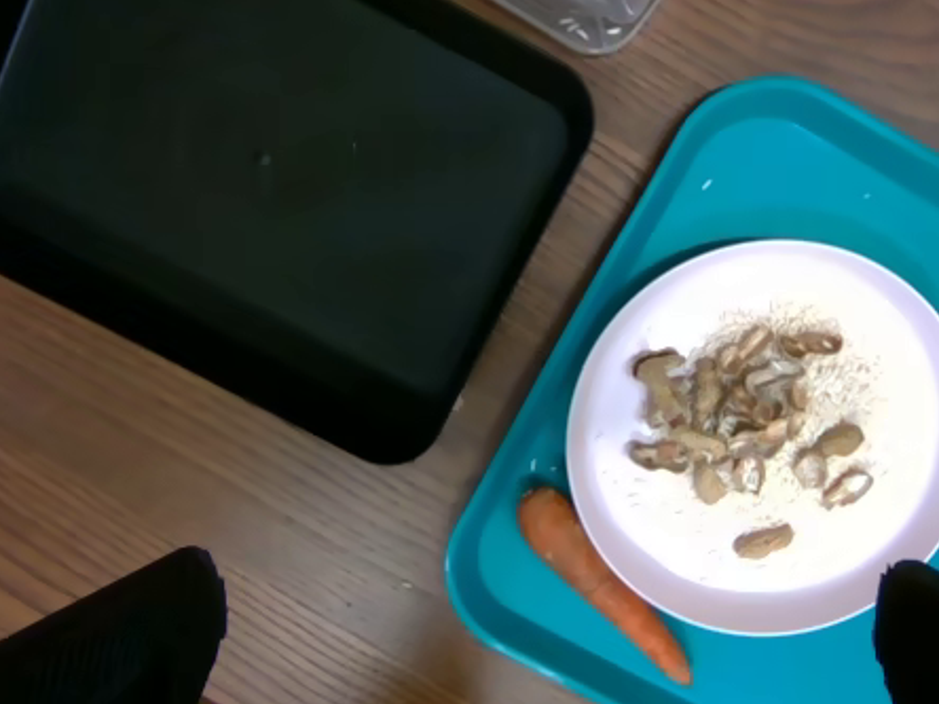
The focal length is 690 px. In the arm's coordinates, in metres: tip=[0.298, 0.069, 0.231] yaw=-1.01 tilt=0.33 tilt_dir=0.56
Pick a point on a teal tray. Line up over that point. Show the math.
Teal tray: pixel (787, 165)
Spot straight below the gripper: (551, 358)
Gap right in the image ≈ 0.107 m
Gap up in the image ≈ 0.088 m
Image right, in the arm's axes = (cos(yaw), sin(yaw)) = (cos(-1.01), sin(-1.01)) = (0.532, -0.847)
Image up, in the arm's axes = (-sin(yaw), cos(yaw)) = (0.847, 0.532)
Move = gap right × image right + gap up × image up = 0.107 × (0.532, -0.847) + 0.088 × (0.847, 0.532) = (0.131, -0.044) m
New position = tip + move = (0.298, 0.069) + (0.131, -0.044) = (0.429, 0.025) m
Length of the move = √(0.131² + (-0.044)²) = 0.138 m
Lined up before moving (within 0.02 m)? 0.138 ≥ 0.02, so no
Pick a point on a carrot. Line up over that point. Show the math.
Carrot: pixel (553, 529)
Spot straight below the gripper: (551, 358)
Gap right in the image ≈ 0.002 m
Gap up in the image ≈ -0.077 m
Image right, in the arm's axes = (cos(yaw), sin(yaw)) = (cos(-1.01), sin(-1.01)) = (0.532, -0.847)
Image up, in the arm's axes = (-sin(yaw), cos(yaw)) = (0.847, 0.532)
Move = gap right × image right + gap up × image up = 0.002 × (0.532, -0.847) + (-0.077) × (0.847, 0.532) = (-0.064, -0.043) m
New position = tip + move = (0.298, 0.069) + (-0.064, -0.043) = (0.234, 0.026) m
Length of the move = √((-0.064)² + (-0.043)²) = 0.077 m
Lined up before moving (within 0.02 m)? 0.077 ≥ 0.02, so no
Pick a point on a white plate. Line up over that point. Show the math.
White plate: pixel (758, 275)
Spot straight below the gripper: (551, 358)
Gap right in the image ≈ 0.094 m
Gap up in the image ≈ 0.038 m
Image right, in the arm's axes = (cos(yaw), sin(yaw)) = (cos(-1.01), sin(-1.01)) = (0.532, -0.847)
Image up, in the arm's axes = (-sin(yaw), cos(yaw)) = (0.847, 0.532)
Move = gap right × image right + gap up × image up = 0.094 × (0.532, -0.847) + 0.038 × (0.847, 0.532) = (0.082, -0.059) m
New position = tip + move = (0.298, 0.069) + (0.082, -0.059) = (0.380, 0.010) m
Length of the move = √(0.082² + (-0.059)²) = 0.101 m
Lined up before moving (within 0.02 m)? 0.101 ≥ 0.02, so no
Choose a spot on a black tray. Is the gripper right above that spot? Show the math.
Black tray: pixel (246, 151)
Spot straight below the gripper: (551, 358)
Gap right in the image ≈ -0.141 m
Gap up in the image ≈ 0.095 m
Image right, in the arm's axes = (cos(yaw), sin(yaw)) = (cos(-1.01), sin(-1.01)) = (0.532, -0.847)
Image up, in the arm's axes = (-sin(yaw), cos(yaw)) = (0.847, 0.532)
Move = gap right × image right + gap up × image up = -0.141 × (0.532, -0.847) + 0.095 × (0.847, 0.532) = (0.005, 0.170) m
New position = tip + move = (0.298, 0.069) + (0.005, 0.170) = (0.303, 0.239) m
Length of the move = √(0.005² + 0.170²) = 0.170 m
Lined up (within 0.02 m)? 0.170 ≥ 0.02, so no
